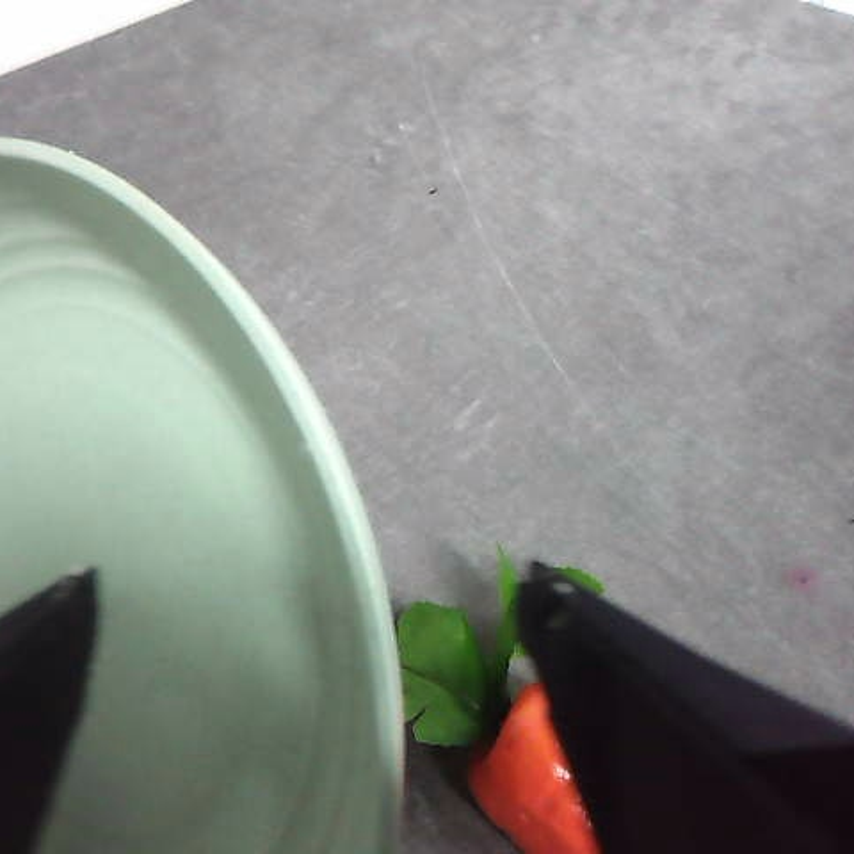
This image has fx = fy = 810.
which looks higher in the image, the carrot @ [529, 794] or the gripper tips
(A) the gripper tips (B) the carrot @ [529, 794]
(A) the gripper tips
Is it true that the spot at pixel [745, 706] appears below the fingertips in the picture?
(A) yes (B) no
(A) yes
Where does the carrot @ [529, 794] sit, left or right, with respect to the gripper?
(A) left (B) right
(B) right
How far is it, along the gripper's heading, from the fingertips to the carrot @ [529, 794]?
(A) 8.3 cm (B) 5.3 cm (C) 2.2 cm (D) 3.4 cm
(B) 5.3 cm
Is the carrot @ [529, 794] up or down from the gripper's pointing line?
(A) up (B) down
(B) down
